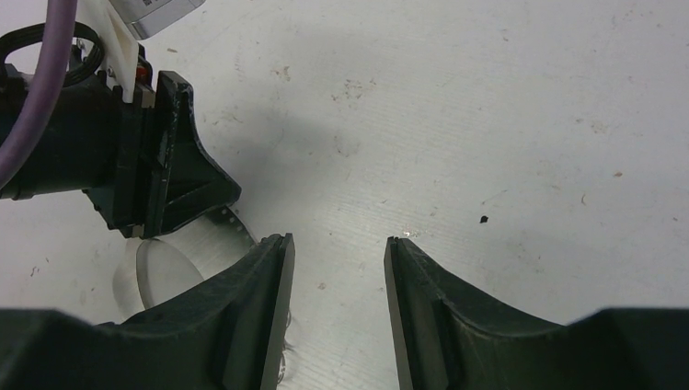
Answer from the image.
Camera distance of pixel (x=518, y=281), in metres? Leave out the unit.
0.267
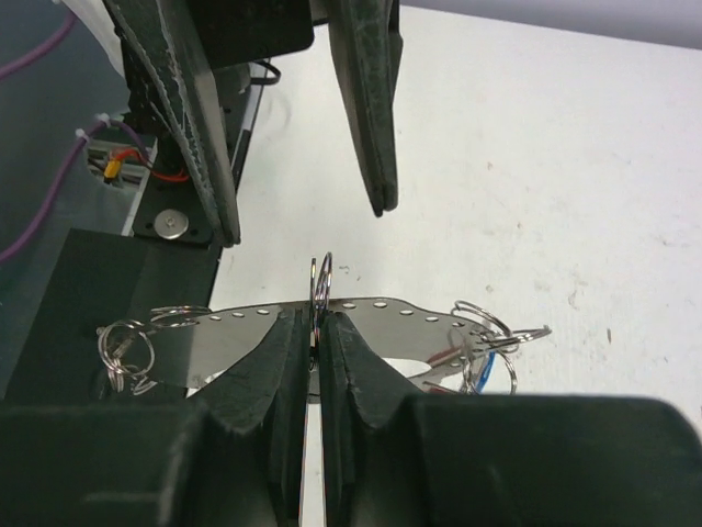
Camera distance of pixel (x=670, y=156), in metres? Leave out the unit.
0.528
